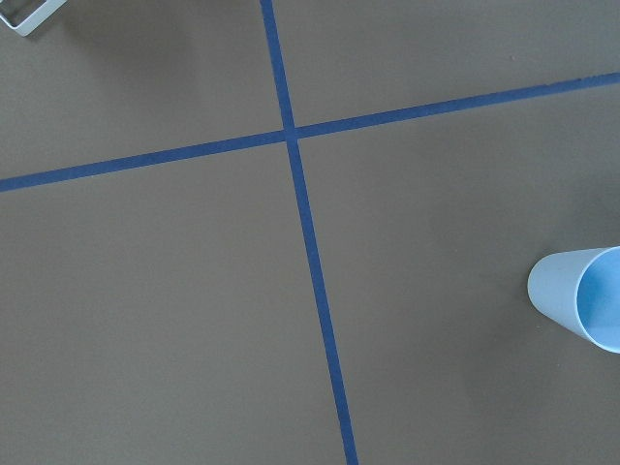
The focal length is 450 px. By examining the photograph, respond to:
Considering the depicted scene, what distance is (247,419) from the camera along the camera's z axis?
0.388 metres

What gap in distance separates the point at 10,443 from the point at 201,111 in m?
0.323

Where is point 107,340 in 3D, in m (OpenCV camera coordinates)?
(-0.172, 0.089, 0.380)

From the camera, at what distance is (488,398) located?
1.314 ft

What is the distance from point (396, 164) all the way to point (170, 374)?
266 millimetres

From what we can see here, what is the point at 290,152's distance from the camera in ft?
1.271

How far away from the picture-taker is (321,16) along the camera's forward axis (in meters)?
0.388

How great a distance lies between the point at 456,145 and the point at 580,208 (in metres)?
0.127

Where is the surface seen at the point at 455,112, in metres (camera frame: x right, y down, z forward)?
(0.127, -0.107, 0.396)

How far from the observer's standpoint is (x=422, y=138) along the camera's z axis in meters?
0.394

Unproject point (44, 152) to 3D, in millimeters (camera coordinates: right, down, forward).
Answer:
(-222, -69, 375)

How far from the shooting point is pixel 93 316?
379 mm

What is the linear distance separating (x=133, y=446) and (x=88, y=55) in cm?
33.2

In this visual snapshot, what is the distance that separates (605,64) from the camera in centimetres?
40.4

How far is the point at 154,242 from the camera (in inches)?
15.02

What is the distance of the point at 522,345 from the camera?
15.81 inches

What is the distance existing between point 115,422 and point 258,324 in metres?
0.146

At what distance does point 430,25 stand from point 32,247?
0.389m
